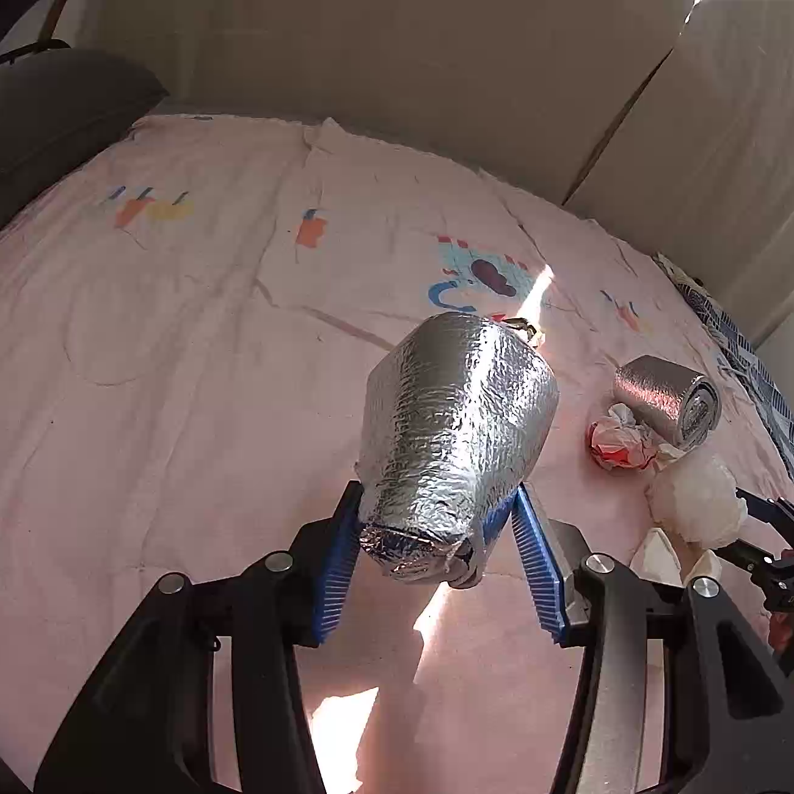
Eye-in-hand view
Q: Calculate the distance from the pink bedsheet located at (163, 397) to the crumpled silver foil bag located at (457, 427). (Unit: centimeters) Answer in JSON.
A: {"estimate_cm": 15}
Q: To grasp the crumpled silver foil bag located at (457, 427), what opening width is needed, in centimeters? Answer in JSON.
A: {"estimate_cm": 6}
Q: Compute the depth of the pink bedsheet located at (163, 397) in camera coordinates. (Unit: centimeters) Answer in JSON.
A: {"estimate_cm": 15}
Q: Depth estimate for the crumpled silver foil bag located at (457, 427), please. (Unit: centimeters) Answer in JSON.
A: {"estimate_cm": 10}
